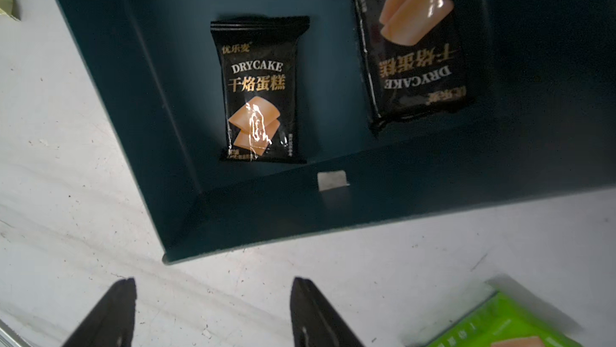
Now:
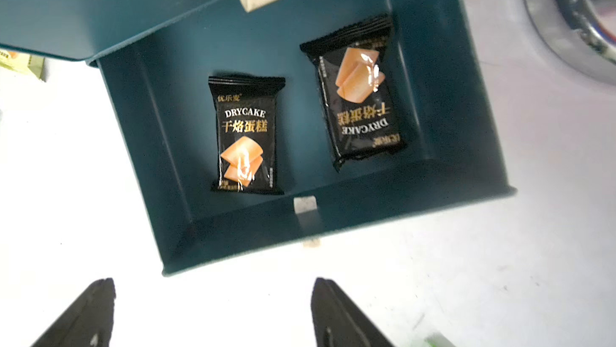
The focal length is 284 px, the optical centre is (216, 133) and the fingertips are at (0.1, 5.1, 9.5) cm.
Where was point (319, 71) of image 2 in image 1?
[357, 4]
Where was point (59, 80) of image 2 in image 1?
[38, 20]
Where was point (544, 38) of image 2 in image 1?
out of view
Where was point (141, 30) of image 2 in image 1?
out of view
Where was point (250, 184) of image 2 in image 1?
[265, 153]
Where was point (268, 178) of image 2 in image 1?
[287, 146]
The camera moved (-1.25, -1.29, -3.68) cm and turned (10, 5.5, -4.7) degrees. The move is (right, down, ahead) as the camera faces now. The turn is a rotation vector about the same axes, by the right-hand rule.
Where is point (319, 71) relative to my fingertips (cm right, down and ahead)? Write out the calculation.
In image 1: (357, 4)
Lens distortion: small
With the camera's turn undone = (357, 4) rotated by (-10, -5.5, 4.7) degrees = (325, 73)
Disparity in x = 325 - 319 = 6 px, too small to triangulate
Depth ≈ 19.7 cm
Right of the camera ≈ 7.2 cm
Down from the camera ≈ -4.0 cm
Offset = (right, down, depth) - fingertips = (7.2, -4.0, 19.7) - (0.1, 5.1, 9.5) = (7.1, -9.1, 10.2) cm
Would the fingertips close on that exact spot? no
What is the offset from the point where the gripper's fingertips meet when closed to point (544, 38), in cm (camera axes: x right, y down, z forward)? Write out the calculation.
In image 1: out of view, so can't triangulate
Depth ≈ 17.6 cm
Right of the camera ≈ 20.4 cm
Down from the camera ≈ -5.5 cm
Offset = (right, down, depth) - fingertips = (20.4, -5.5, 17.6) - (0.1, 5.1, 9.5) = (20.3, -10.6, 8.1) cm
Would the fingertips close on that exact spot? no
